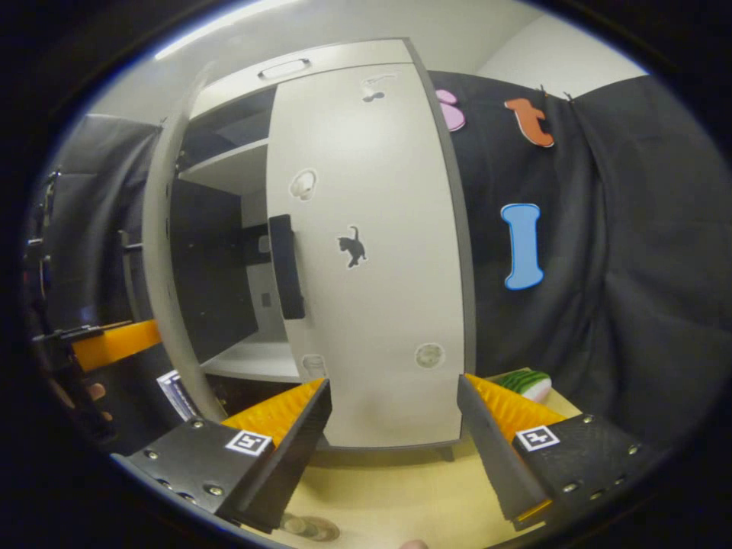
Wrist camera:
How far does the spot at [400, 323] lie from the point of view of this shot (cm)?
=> Estimated at 29.5 centimeters.
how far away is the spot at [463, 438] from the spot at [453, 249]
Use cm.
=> Around 37.1 centimeters, point to point.
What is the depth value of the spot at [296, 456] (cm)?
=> Approximately 7.3 centimeters.
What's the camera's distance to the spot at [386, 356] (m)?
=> Close to 0.302 meters.
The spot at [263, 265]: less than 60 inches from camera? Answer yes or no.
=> Yes
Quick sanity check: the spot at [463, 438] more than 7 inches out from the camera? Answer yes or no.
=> Yes
